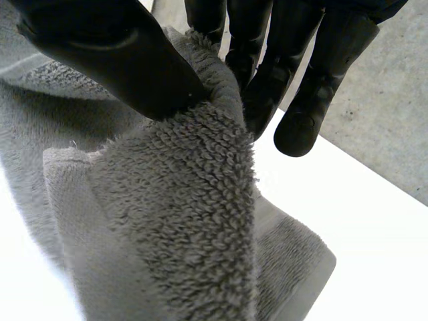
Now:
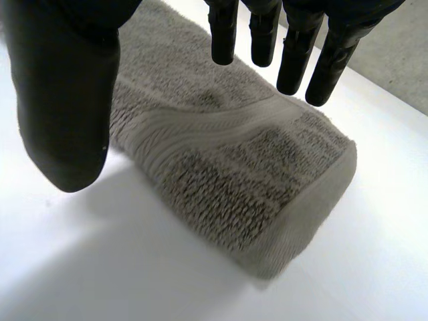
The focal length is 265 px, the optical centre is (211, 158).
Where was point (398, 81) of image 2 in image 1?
[426, 190]
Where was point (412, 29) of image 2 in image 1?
out of view
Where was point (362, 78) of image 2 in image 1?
[384, 183]
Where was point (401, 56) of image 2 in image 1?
[426, 165]
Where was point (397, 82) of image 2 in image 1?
[425, 190]
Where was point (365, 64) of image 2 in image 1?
[388, 169]
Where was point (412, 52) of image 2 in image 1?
out of view
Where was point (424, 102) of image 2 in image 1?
out of view
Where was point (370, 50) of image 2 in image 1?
[392, 156]
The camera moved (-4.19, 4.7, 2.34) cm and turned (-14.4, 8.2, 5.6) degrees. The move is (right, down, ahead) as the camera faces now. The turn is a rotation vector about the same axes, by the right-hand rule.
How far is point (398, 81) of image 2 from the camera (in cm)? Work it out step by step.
Same point in image 1: (426, 190)
Lens distortion: small
Without the rotation = (426, 190) rotated by (14.4, -8.2, -5.6) degrees = (370, 106)
Parallax in x = 370 − 398 = -28 px
Pixels from centre = 370 − 211 = 159 px
Depth = (focal length × move right − pixels from centre × move ahead) / parallax = (265 × (-4.19) − 159 × 2.34) / (-28) = (-1110.35 − 372.06) / (-28) = -1482.41 / (-28) = 52.9 cm
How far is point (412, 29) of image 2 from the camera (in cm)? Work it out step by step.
Same point in image 1: out of view, so can't triangulate
Depth ≈ 48.8 cm
